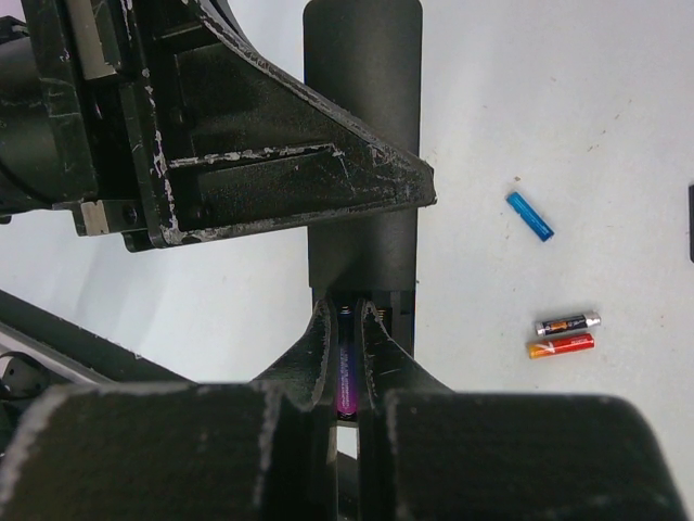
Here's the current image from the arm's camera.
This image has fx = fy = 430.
(1) What's the distance between the surface at 495,293 and the surface at 549,140?
Solution: 0.127m
(2) Which would the camera see as farther away: the surface at 495,293 or the surface at 81,89?
Solution: the surface at 495,293
(3) I'd like the distance from the camera to the surface at 139,376.
Solution: 0.402m
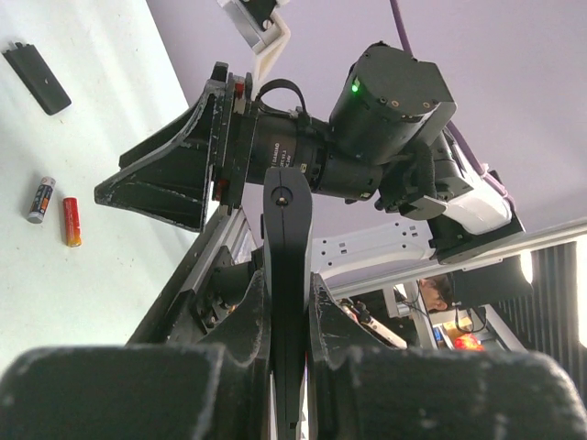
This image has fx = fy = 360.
(4) What's the distance between the surface at 333,278 and the surface at 415,163?
Solution: 0.680m
(5) Which would the camera see as farther away: the surface at 395,302 or the surface at 437,28?
Solution: the surface at 395,302
(6) I'd like the distance from the camera to the surface at 415,163.
Solution: 0.273m
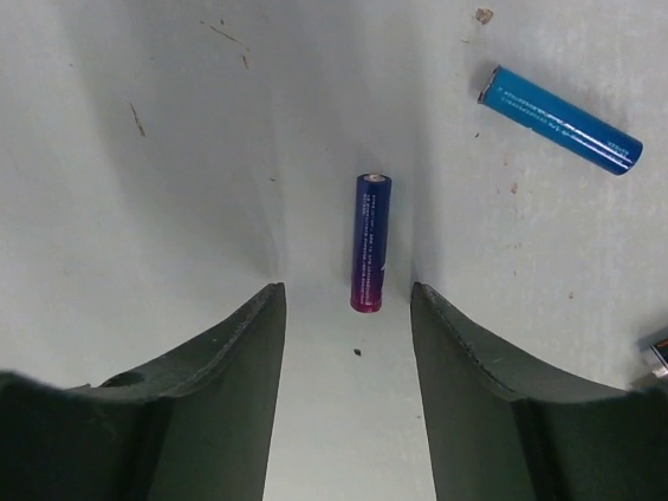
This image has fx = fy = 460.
(7) What's the distance between the surface at 475,71 and the surface at 365,31?
Solution: 0.031m
(8) Which would the camera see as farther away: the surface at 561,429 or the surface at 579,43?
Solution: the surface at 579,43
(9) I'd like the distance from the camera to the surface at 386,124.
Solution: 0.131m
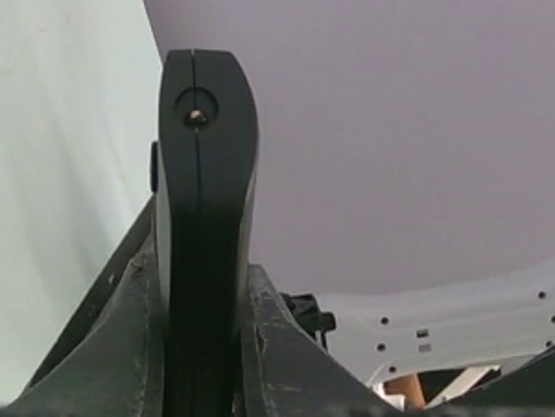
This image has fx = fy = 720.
(10) What's the distance between the surface at 458,161 and the surface at 253,297?
Solution: 0.698m
(11) Which would the camera see as farther away: the surface at 11,222 or the surface at 458,161?
Solution: the surface at 458,161
(12) I'd like the distance from the camera to the surface at 386,235.
Solution: 0.847m
